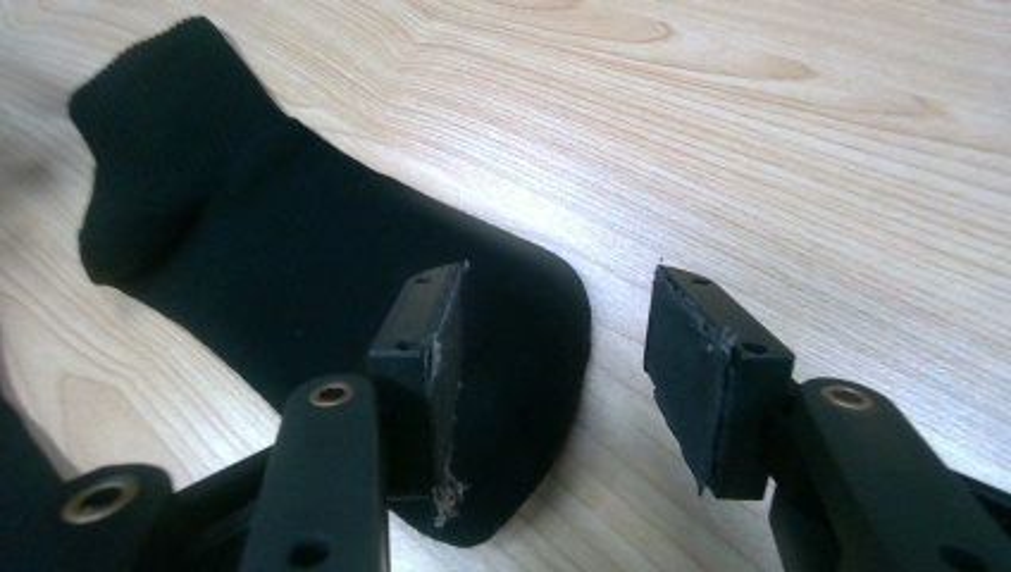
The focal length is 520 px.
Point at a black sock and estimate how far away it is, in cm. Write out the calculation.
Pixel: (246, 232)
Edges: (241, 372), (389, 180)
Size in the image = √((389 − 241)² + (372 − 180)²) = 242 px
Actual size ≈ 7.9 cm
Distance = focal length × actual size / size in the image = 520 × 7.9 / 242 = 17.0 cm
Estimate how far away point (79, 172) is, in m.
0.22
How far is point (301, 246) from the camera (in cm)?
17.5
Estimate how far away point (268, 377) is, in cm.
15.6
